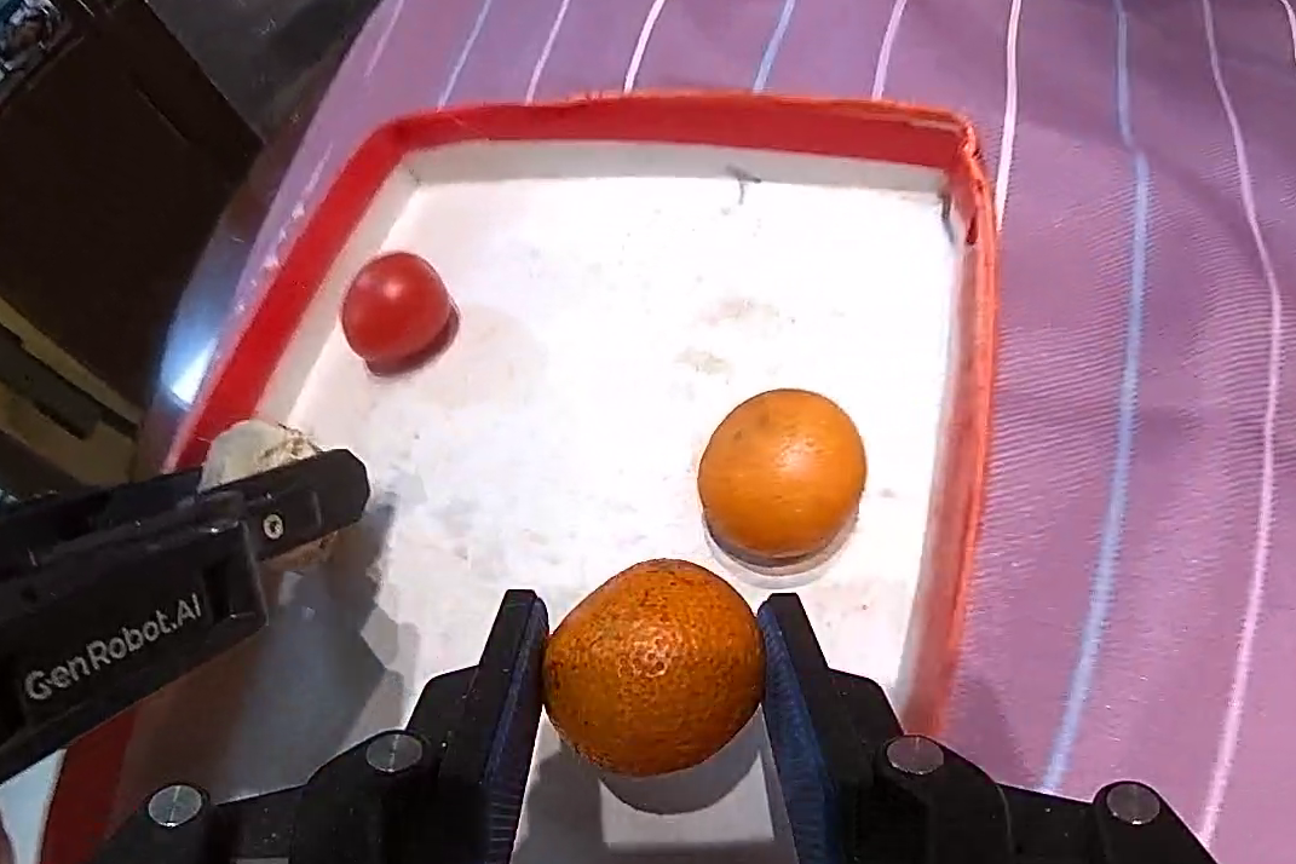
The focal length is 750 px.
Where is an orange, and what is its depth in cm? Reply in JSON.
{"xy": [652, 673], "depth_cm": 10.5}
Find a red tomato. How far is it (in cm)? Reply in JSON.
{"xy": [397, 307], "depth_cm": 19.9}
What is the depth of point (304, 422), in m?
0.218
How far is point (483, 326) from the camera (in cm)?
21.5
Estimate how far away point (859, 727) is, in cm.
8.5
